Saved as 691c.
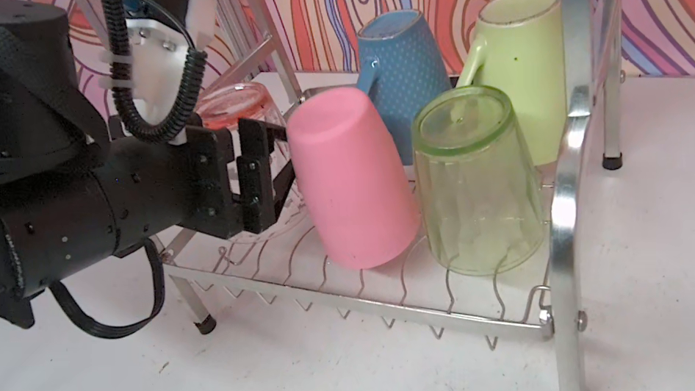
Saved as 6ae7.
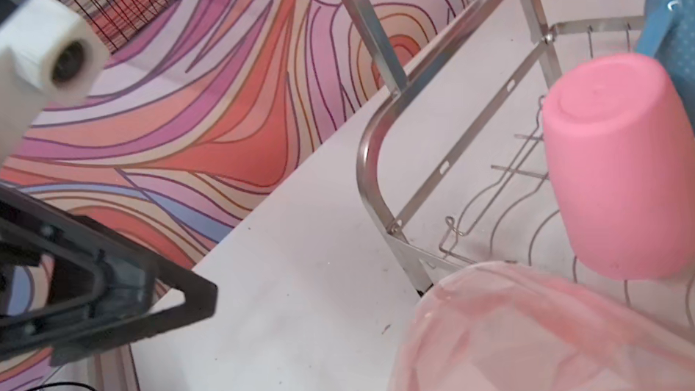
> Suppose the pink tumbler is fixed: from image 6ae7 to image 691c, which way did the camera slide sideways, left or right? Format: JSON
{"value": "right"}
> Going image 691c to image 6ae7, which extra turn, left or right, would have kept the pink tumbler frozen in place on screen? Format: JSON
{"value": "right"}
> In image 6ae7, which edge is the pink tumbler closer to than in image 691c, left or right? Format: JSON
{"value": "right"}
